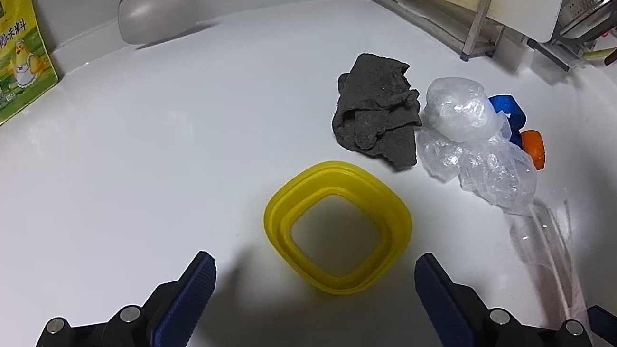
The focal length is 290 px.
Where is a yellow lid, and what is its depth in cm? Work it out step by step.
Location: (340, 178)
Endpoints: (289, 181), (386, 269)
Apparent size = √((386 - 289)² + (269 - 181)²) = 131 px
Physical size ≈ 7.4 cm
Depth = focal length · physical size / apparent size = 290 · 7.4 / 131 = 16.4 cm
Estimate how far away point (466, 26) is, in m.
0.318
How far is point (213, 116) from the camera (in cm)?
21.7
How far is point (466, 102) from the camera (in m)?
0.166
